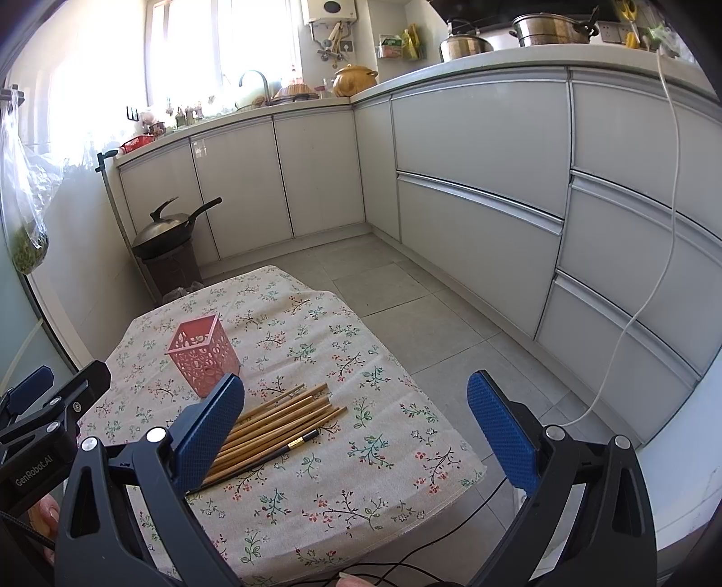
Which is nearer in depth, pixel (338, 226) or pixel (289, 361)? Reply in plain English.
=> Depth-wise, of pixel (338, 226) and pixel (289, 361), the nearer is pixel (289, 361).
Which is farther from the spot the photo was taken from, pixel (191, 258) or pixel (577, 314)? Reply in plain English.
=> For pixel (191, 258) versus pixel (577, 314), the deeper object is pixel (191, 258).
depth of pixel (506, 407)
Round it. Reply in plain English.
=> The distance from the camera to pixel (506, 407) is 8 cm.
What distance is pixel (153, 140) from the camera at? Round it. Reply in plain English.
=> In camera coordinates, pixel (153, 140) has a depth of 106 cm.
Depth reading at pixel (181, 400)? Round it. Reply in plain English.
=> The camera sees pixel (181, 400) at a depth of 37 cm.
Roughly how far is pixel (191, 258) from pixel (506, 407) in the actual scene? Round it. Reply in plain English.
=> Measured in 3D, the distance from pixel (191, 258) to pixel (506, 407) is 127 cm.
